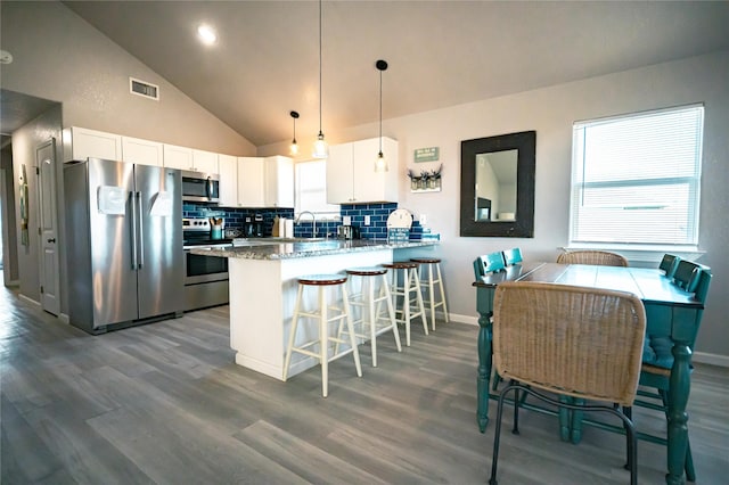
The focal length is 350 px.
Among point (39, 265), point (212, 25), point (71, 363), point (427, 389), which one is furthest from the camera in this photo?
point (39, 265)

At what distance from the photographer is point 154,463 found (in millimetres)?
1694

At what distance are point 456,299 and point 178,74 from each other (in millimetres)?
4681

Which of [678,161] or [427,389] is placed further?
[678,161]

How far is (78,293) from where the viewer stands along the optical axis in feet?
12.9

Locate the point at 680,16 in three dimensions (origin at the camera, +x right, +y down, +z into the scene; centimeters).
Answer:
(235, -168, 263)

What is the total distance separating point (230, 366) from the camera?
9.44ft

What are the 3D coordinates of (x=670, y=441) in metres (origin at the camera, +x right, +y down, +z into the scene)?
(1.29, 0.84, 1.50)

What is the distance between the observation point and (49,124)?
4.29m

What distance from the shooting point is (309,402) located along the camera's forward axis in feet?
7.52

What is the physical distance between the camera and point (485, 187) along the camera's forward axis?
13.1 feet

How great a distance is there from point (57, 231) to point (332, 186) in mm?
3383

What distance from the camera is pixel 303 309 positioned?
2.82 m

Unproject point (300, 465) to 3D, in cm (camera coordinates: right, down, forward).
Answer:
(-31, 106, 169)

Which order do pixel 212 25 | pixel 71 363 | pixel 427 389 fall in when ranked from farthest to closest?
pixel 212 25, pixel 71 363, pixel 427 389

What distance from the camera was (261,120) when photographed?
17.4 feet

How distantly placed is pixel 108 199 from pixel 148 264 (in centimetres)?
82

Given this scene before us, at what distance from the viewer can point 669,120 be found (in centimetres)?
309

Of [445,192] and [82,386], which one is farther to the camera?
[445,192]

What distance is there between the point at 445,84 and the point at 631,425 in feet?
11.3

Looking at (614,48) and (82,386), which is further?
(614,48)

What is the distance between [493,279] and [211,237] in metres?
4.21

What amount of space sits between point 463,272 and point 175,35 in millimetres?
4320
